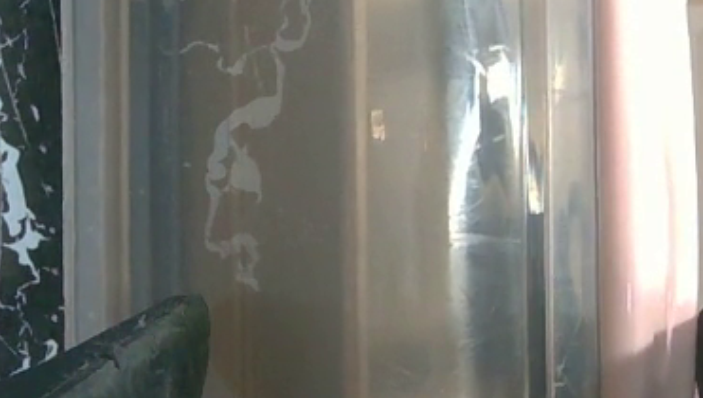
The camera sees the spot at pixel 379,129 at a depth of 12.0 cm.
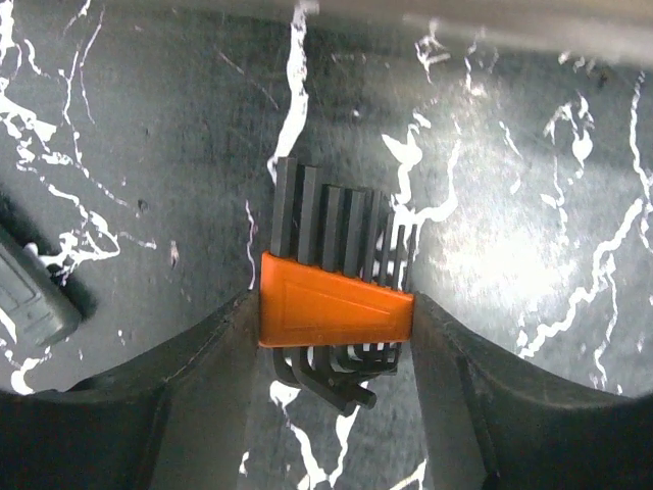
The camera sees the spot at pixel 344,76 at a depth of 13.5 cm.
